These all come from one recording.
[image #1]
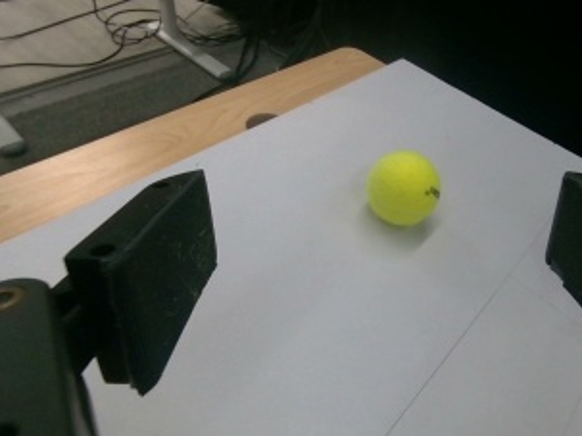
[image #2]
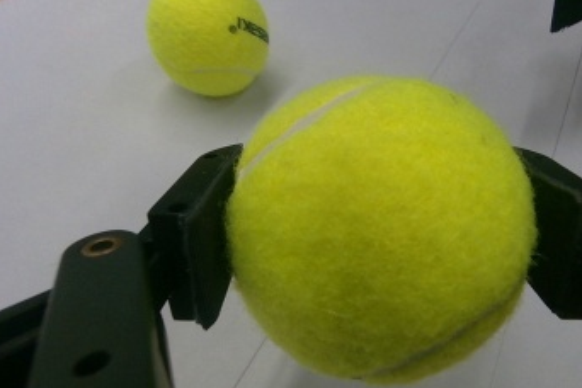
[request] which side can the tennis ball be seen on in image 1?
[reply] Right.
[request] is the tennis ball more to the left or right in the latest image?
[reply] Right.
